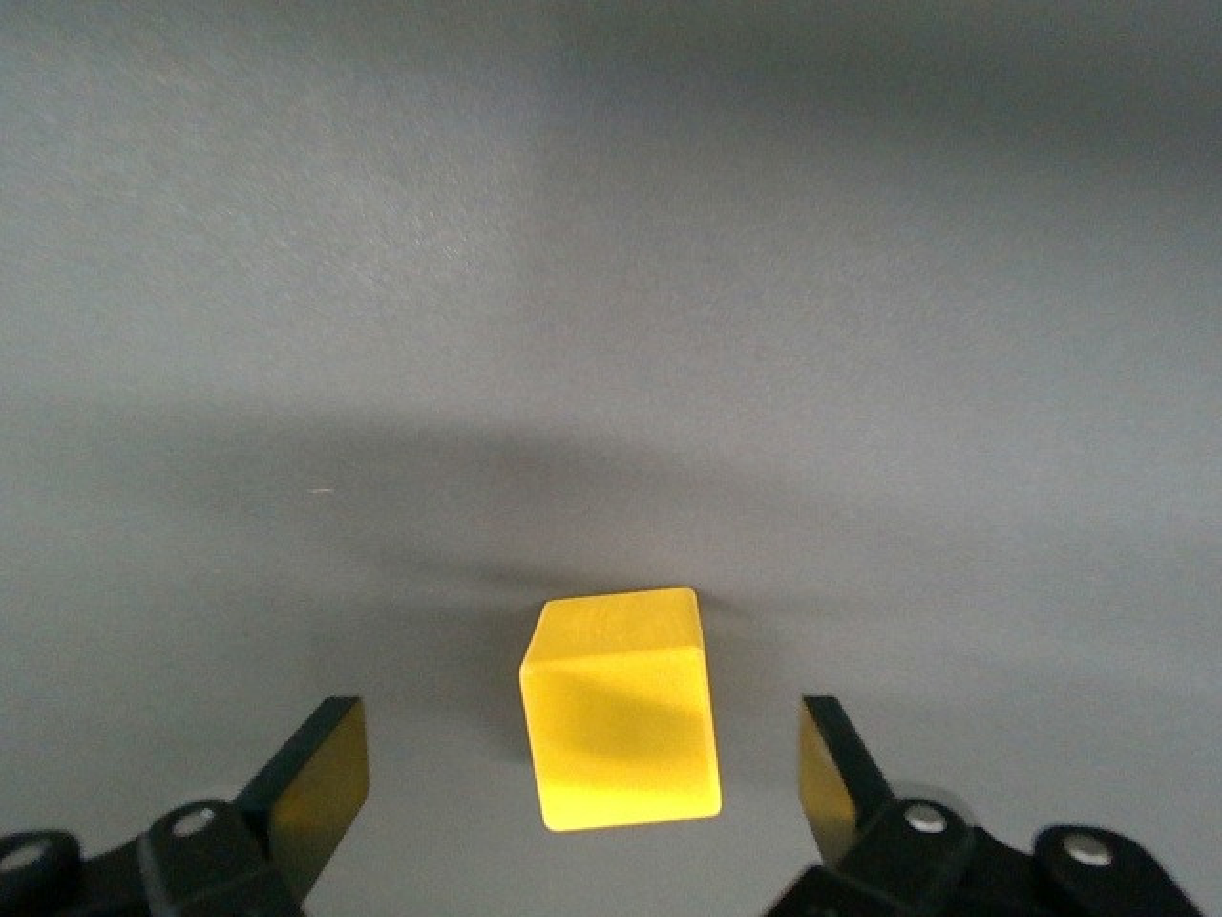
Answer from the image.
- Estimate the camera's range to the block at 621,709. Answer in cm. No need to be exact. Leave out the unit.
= 19
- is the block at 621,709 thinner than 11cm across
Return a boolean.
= true
